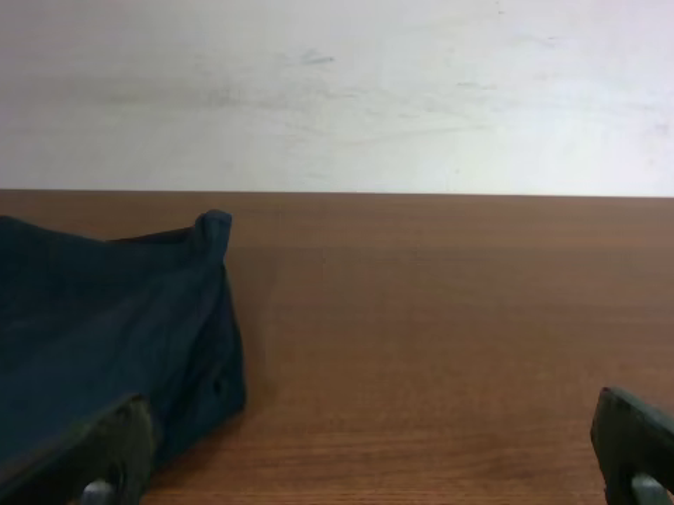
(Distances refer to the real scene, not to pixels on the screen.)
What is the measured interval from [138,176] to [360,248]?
0.328 metres

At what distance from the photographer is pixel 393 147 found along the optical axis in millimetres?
590

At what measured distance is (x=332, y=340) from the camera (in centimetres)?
36.8

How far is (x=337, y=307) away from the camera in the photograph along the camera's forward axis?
40.5 centimetres

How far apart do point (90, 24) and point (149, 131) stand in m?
0.126

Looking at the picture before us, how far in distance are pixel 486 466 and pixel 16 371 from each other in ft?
0.909

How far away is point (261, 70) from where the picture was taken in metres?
0.550

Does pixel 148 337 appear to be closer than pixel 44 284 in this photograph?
Yes

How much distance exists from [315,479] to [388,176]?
0.424 meters

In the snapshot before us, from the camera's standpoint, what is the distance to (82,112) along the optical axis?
584 millimetres

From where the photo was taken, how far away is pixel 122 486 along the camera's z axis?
3.46 inches

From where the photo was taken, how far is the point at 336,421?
0.299 meters

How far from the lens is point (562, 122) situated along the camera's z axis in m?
0.563

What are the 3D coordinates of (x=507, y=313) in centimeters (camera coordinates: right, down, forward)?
(15.2, 5.4, 39.3)

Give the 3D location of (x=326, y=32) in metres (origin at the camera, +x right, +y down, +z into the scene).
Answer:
(-0.011, -0.252, 0.525)

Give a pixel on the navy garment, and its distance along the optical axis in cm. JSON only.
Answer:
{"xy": [52, 337], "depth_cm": 29.4}

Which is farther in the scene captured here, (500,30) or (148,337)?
(500,30)
